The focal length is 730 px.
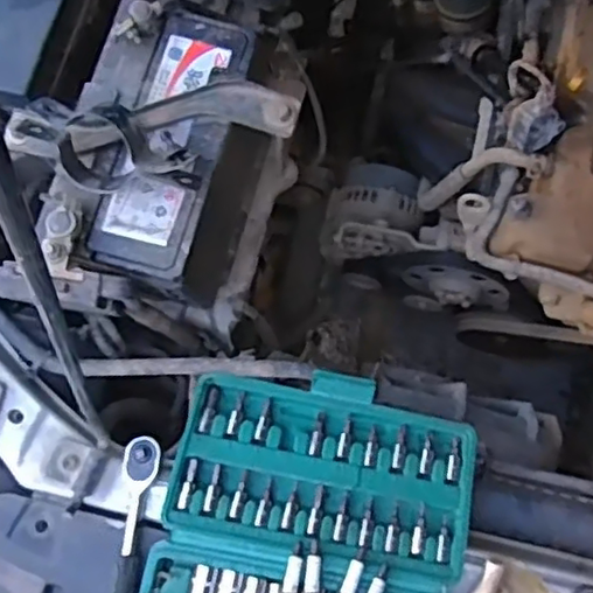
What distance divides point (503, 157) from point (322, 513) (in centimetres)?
41.0

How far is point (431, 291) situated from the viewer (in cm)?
94.6

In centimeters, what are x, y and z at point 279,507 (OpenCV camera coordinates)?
(-1.2, 16.4, 58.9)

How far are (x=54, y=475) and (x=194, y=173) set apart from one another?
0.264m

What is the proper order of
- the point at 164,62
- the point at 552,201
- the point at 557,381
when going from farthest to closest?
the point at 557,381 > the point at 552,201 > the point at 164,62

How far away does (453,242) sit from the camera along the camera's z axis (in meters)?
0.905

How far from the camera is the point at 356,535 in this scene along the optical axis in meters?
0.579

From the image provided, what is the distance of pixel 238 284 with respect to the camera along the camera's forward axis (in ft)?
2.669

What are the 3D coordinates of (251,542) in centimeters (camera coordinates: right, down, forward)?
(-3.2, 18.6, 57.8)

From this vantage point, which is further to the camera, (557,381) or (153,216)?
(557,381)

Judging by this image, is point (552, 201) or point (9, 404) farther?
point (552, 201)

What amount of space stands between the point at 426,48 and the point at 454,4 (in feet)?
0.351

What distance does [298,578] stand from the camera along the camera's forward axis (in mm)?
556

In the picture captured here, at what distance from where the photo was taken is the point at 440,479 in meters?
0.597

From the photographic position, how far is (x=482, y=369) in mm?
1594

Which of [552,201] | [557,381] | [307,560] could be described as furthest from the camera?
[557,381]

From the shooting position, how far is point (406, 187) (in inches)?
39.91

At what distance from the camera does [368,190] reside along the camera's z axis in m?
1.013

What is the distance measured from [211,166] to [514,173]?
13.20 inches

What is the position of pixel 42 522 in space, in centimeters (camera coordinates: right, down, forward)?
(-19.8, 17.7, 61.4)

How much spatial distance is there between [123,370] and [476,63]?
0.502 m

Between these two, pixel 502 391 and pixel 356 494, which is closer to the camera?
pixel 356 494

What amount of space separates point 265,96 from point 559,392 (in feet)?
3.872
